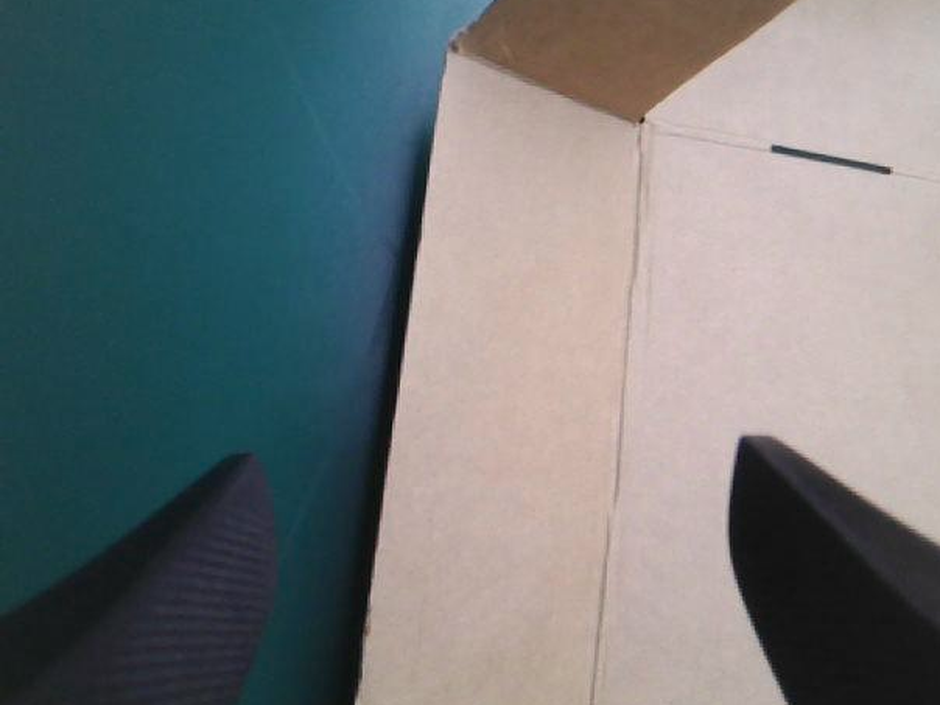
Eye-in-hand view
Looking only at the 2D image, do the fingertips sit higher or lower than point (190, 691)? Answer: higher
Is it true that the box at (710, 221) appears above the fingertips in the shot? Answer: yes
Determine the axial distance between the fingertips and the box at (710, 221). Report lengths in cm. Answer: 22.6 cm
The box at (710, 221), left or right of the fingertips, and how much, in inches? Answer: 3.8 in right
